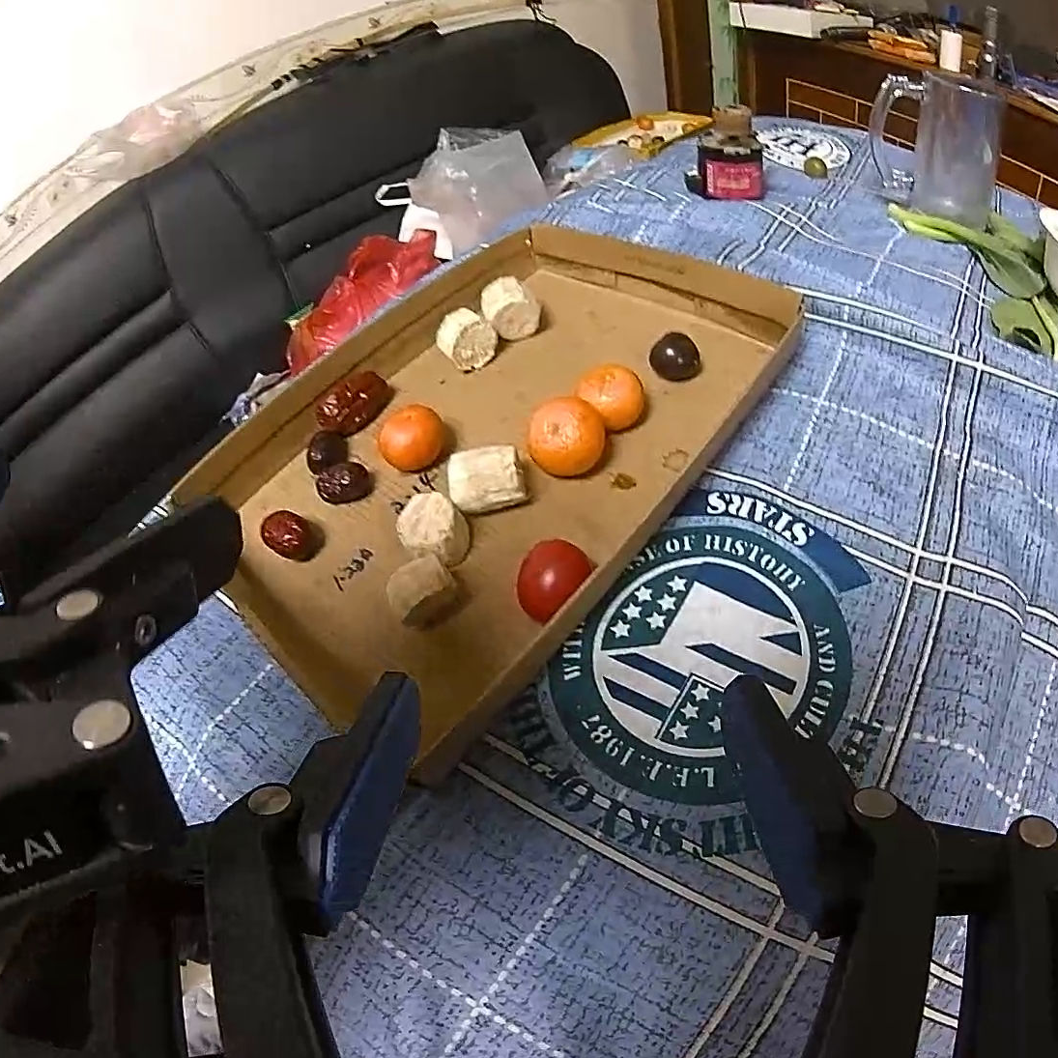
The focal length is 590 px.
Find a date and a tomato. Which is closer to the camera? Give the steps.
Date: at (348, 403), depth: about 30.1 cm
Tomato: at (553, 569), depth: about 21.8 cm
Depths: 21.8 < 30.1
Closer: tomato
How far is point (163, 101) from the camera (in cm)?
68.1
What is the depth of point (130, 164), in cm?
69.9
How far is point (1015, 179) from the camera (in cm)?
63.3
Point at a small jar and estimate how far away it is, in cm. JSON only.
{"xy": [729, 163], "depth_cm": 41.2}
